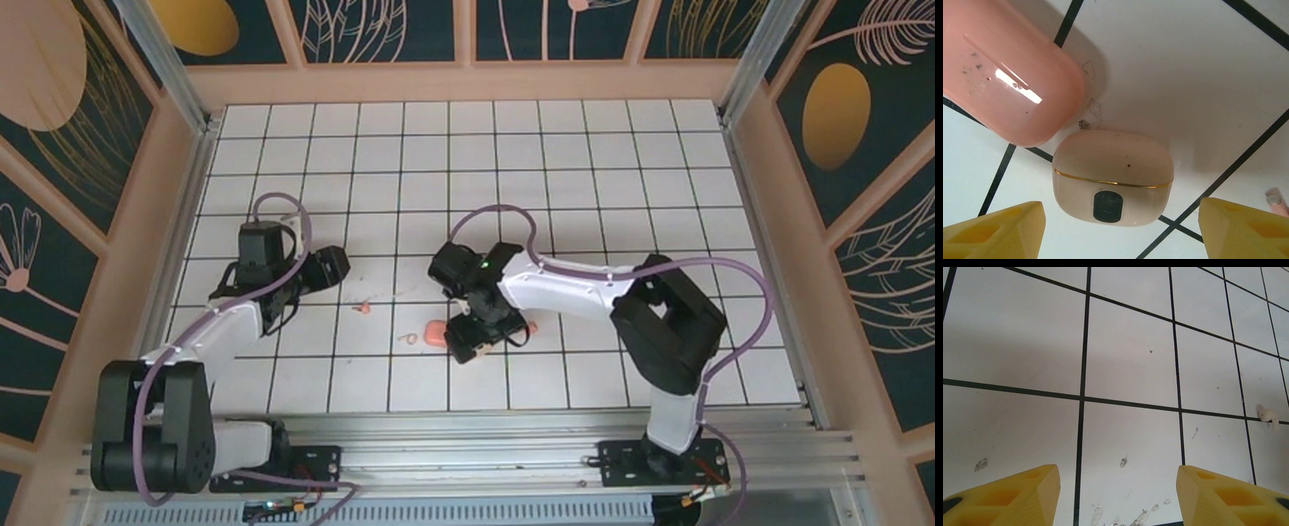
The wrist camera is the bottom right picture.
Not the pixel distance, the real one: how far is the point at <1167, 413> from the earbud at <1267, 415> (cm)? They're about 15.9 centimeters apart.
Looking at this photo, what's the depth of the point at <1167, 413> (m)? It's 0.203 meters away.
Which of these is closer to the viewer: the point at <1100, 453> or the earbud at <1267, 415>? I'd say the point at <1100, 453>.
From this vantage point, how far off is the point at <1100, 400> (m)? The point at <1100, 400> sits about 0.177 meters away.
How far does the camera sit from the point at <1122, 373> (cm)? About 19.2 centimeters.
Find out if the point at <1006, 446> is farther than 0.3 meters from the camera No
